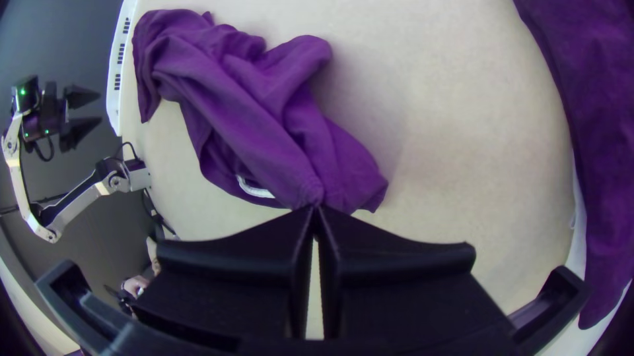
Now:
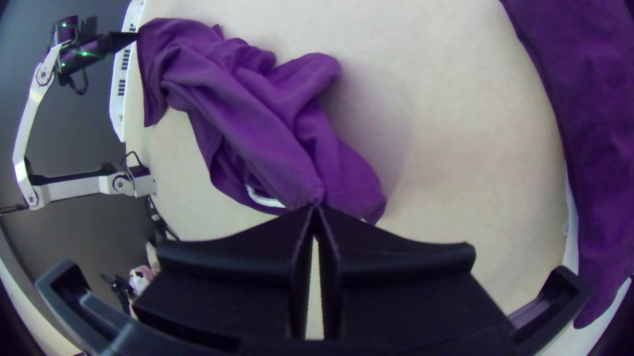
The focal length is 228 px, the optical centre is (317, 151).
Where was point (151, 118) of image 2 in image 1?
[147, 115]
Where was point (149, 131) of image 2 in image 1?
[144, 126]
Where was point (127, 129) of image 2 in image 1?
[123, 123]
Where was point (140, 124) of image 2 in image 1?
[136, 120]
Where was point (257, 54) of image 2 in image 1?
[246, 40]
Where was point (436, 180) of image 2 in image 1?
[436, 169]
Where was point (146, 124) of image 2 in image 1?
[143, 120]
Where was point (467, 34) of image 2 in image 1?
[467, 13]
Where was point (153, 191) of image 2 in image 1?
[149, 185]
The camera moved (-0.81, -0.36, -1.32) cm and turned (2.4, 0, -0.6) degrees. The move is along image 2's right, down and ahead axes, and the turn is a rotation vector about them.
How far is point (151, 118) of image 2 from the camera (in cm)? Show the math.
In image 1: (147, 115)
Lens distortion: too large to triangulate
Estimated depth: about 40.0 cm
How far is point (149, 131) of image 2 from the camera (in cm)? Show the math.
In image 1: (144, 126)
Lens distortion: too large to triangulate
Estimated depth: about 44.5 cm
